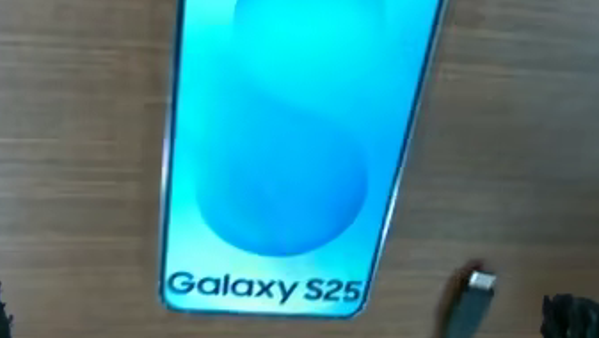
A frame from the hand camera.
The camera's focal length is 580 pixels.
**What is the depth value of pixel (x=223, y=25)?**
Looking through the camera, pixel (x=223, y=25) is about 15.1 cm away.

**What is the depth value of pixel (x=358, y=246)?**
Looking through the camera, pixel (x=358, y=246) is about 19.2 cm away.

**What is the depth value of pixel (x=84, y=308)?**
Looking through the camera, pixel (x=84, y=308) is about 19.9 cm away.

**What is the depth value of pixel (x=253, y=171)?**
Looking through the camera, pixel (x=253, y=171) is about 17.3 cm away.

